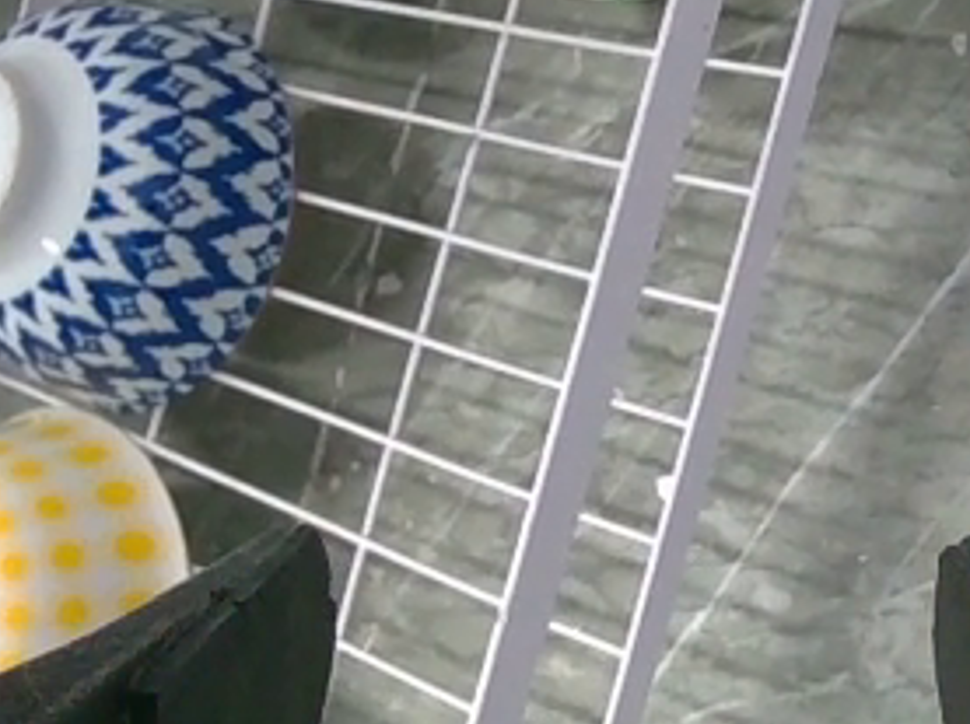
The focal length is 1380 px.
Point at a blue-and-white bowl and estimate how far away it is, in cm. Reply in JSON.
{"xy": [92, 173], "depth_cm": 33.6}
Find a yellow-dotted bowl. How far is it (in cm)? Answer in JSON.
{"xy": [1, 547], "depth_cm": 34.5}
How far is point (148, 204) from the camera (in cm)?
33.8
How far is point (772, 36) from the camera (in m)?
0.353
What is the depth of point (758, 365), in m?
0.345
